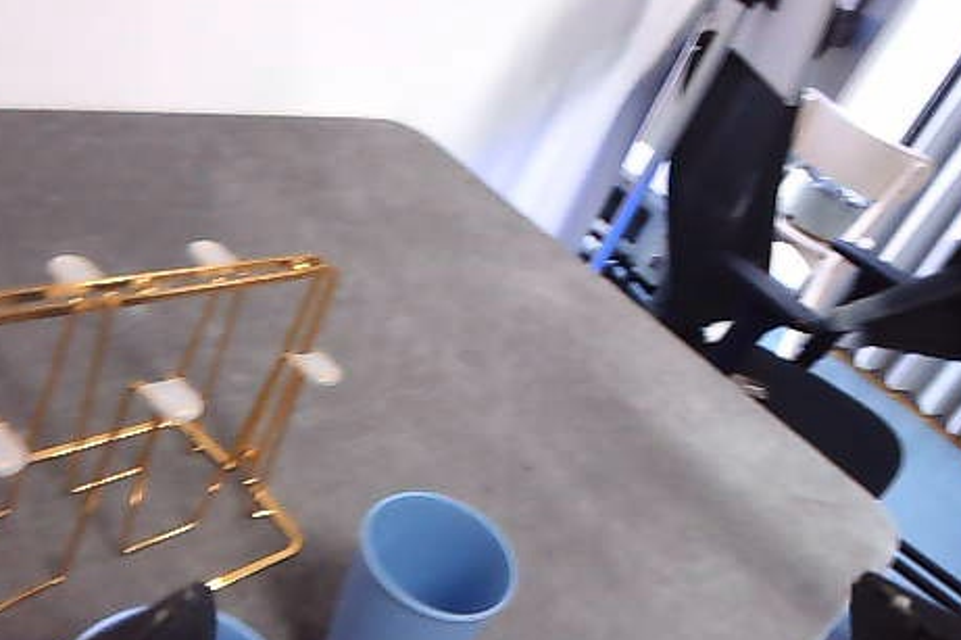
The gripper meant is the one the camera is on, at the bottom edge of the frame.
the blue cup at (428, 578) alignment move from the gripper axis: left: 0.057 metres, down: 0.188 metres
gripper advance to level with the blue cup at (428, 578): 0.333 metres
